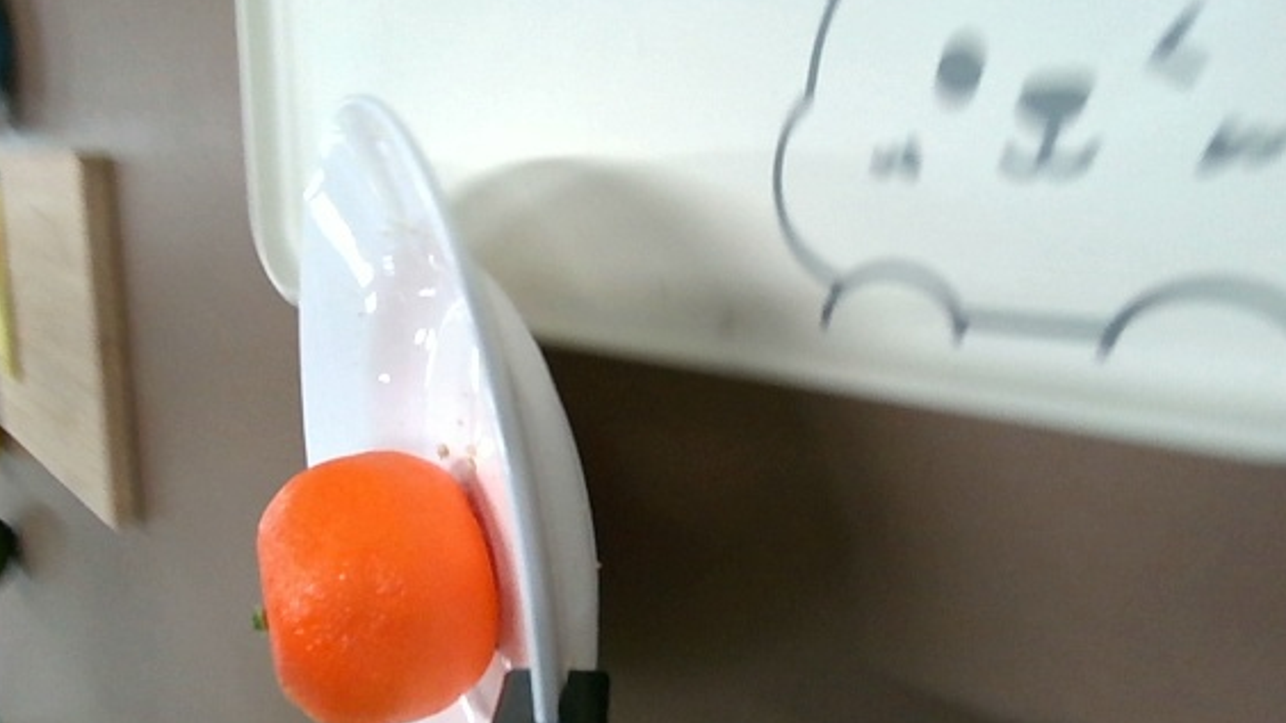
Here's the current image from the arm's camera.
**For a two-finger grasp, how wide is the orange, in cm?**
5.2 centimetres

**Which is farther away in this picture, the orange or the plate?**
the orange

